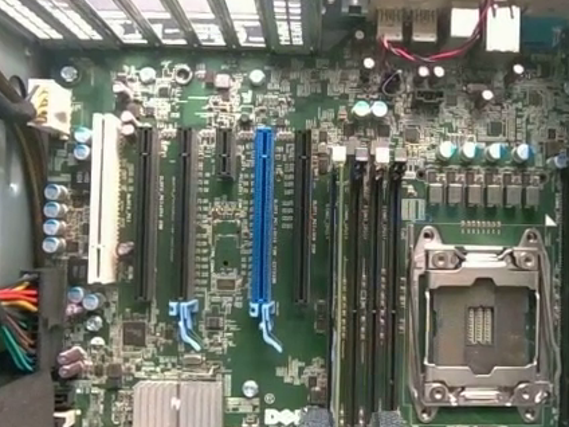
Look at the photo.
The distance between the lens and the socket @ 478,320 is 274 mm.
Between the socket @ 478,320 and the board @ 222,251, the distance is 142 mm.
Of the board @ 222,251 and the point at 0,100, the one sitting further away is the board @ 222,251.
